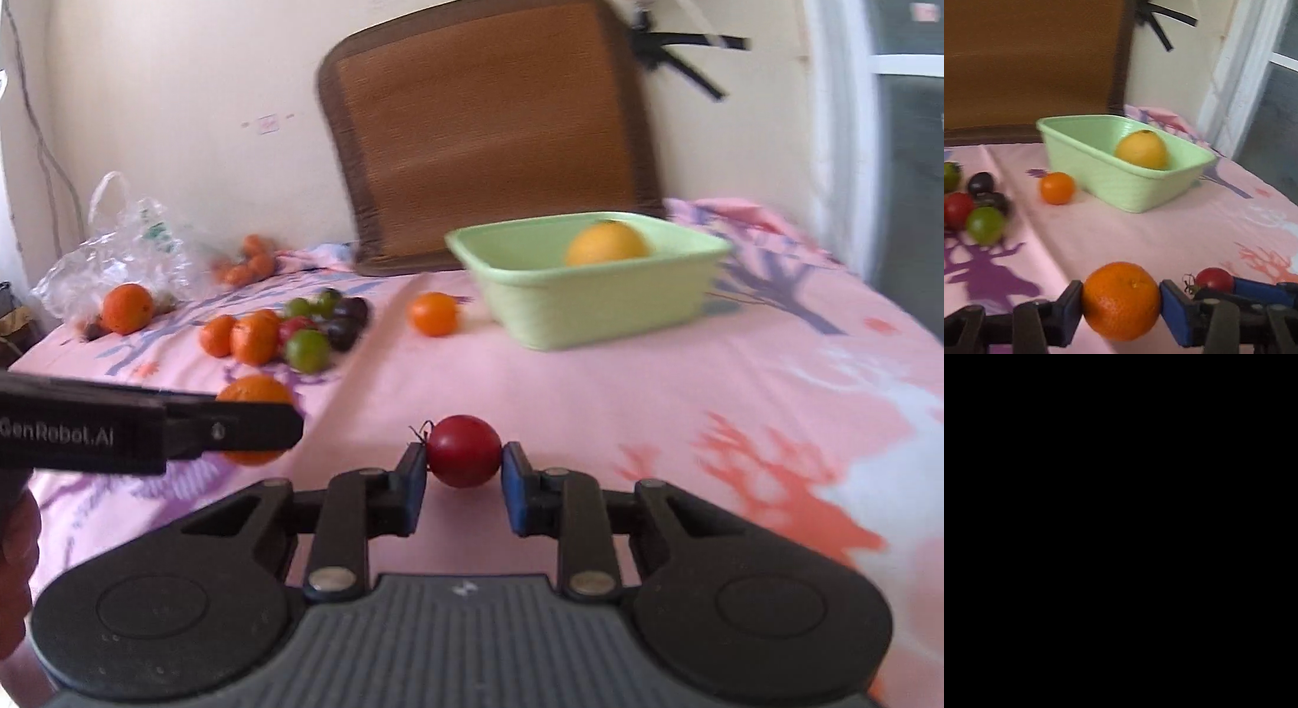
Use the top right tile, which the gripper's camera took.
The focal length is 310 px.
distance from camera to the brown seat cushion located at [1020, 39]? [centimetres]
~40.3 centimetres
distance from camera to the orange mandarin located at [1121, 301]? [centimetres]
~12.7 centimetres
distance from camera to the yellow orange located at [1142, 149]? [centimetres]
~34.7 centimetres
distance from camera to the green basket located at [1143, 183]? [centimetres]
~27.5 centimetres
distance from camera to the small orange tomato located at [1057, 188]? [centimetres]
~27.6 centimetres
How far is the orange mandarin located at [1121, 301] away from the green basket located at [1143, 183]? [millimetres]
~163 millimetres
